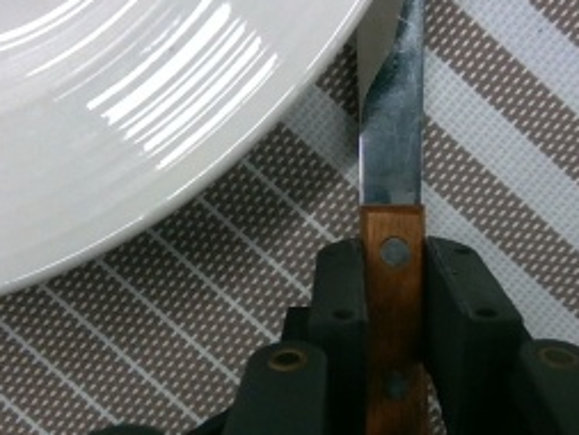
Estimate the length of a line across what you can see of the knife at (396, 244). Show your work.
Actual span ≈ 1.1 cm
Endpoints: (365, 244), (422, 244)
Span in the image = 422 - 365 = 57 px
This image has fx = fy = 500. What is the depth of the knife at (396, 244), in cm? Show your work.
Distance from the camera = focal length · actual span / span in the image = 500 · 1.1 / 57 = 9.6 cm
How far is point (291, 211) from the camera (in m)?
0.113
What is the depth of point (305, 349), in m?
0.071
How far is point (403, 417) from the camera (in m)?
0.091
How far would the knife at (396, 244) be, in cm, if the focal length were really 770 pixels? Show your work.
Distance from the camera = focal length · actual span / span in the image = 770 · 1.1 / 57 = 14.9 cm
